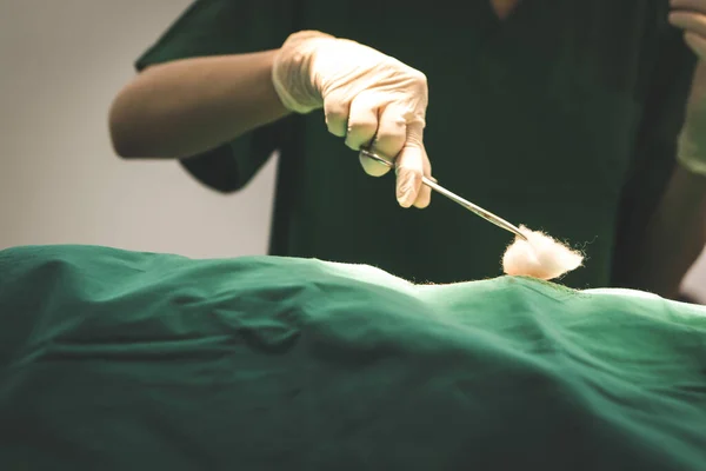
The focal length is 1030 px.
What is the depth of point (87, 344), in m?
0.70
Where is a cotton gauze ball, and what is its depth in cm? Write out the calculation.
Location: (539, 257)
Opposite edges: (503, 256), (583, 260)
Span in pixels = sqrt((583 - 503)^2 + (260 - 256)^2) = 80 px
True span ≈ 6.8 cm
Distance from the camera = focal length * true span / span in pixels = 1030 * 6.8 / 80 = 87.5 cm
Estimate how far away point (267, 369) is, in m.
0.69
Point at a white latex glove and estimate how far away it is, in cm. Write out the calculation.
Location: (361, 104)
Opposite edges: (291, 35), (430, 170)
Span in pixels = sqrt((430 - 291)^2 + (170 - 35)^2) = 194 px
True span ≈ 18.9 cm
Distance from the camera = focal length * true span / span in pixels = 1030 * 18.9 / 194 = 100.3 cm
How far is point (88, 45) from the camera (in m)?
1.37
